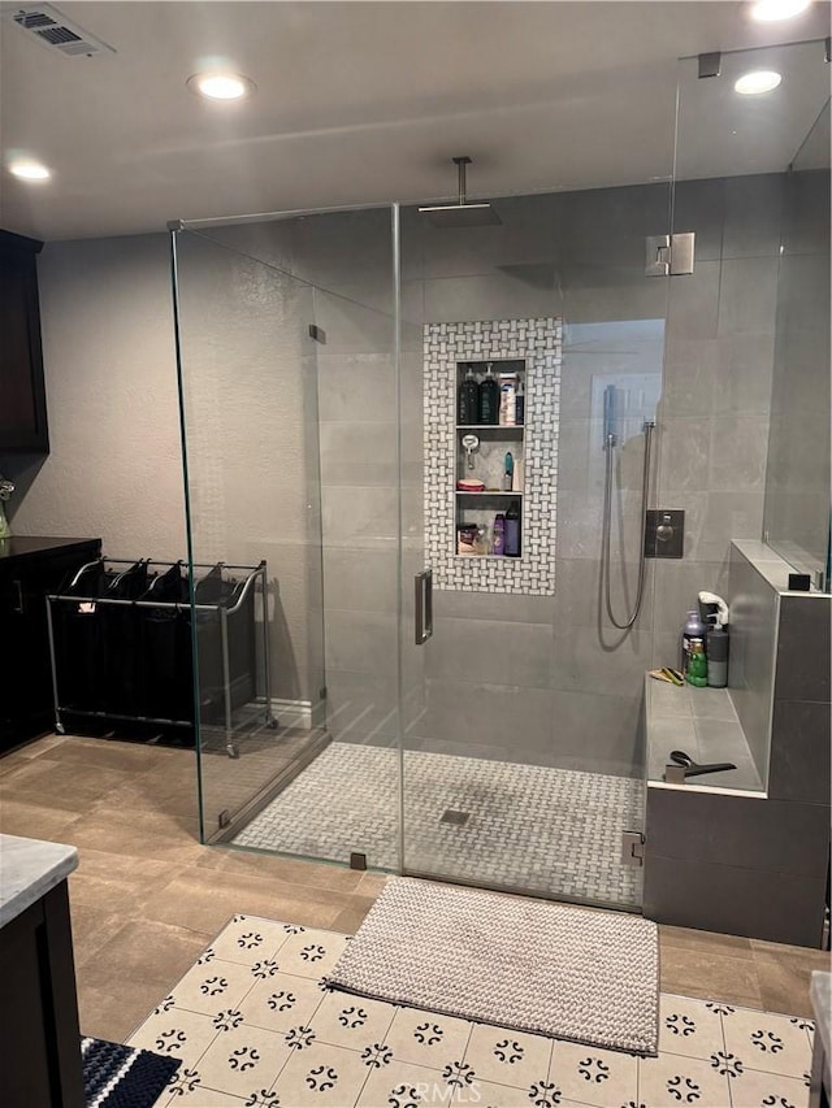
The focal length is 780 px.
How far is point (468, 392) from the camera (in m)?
2.766
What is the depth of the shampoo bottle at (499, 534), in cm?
283.0
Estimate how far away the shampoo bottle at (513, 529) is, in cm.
281.2
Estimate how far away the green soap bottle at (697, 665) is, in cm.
301.4
